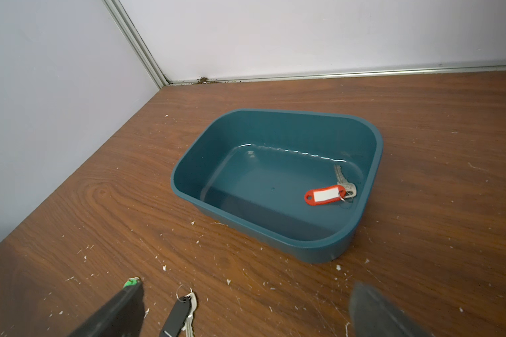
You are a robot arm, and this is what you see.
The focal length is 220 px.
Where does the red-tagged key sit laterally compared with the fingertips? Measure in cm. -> Something like 10.0 centimeters to the right.
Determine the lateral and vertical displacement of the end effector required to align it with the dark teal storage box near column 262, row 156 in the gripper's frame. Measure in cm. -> Move the gripper 4.0 centimeters to the right and 5.8 centimeters down.
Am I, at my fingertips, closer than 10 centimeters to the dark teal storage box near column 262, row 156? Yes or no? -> No.
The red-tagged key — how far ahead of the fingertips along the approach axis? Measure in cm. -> 17.6 centimeters from the fingertips.
